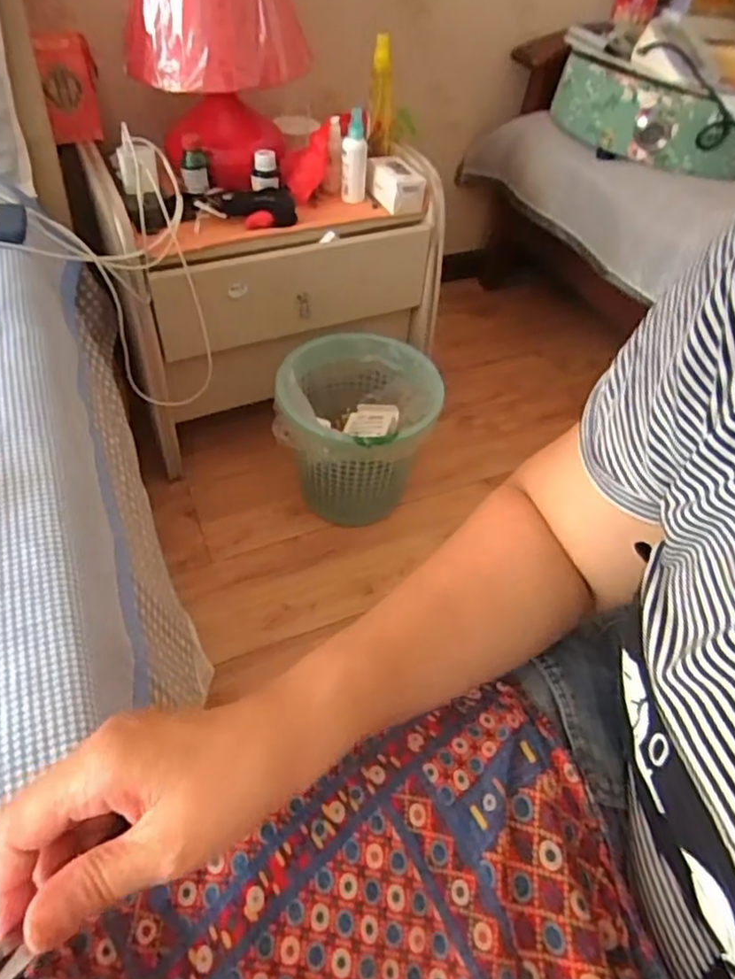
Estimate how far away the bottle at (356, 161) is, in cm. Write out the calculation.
Opposite edges: (356, 106), (354, 204)
Physical size ≈ 15.0 cm
Apparent size = sqrt((356 - 354)^2 + (204 - 106)^2) = 98 px
Focal length ≈ 640 px
Distance = focal length * physical size / apparent size = 640 * 15.0 / 98 = 98.0 cm
